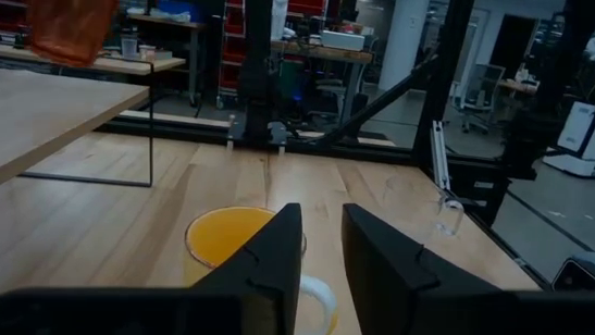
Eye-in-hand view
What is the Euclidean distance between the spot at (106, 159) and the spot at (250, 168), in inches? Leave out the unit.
9.9
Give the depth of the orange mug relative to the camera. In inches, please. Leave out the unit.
11.4
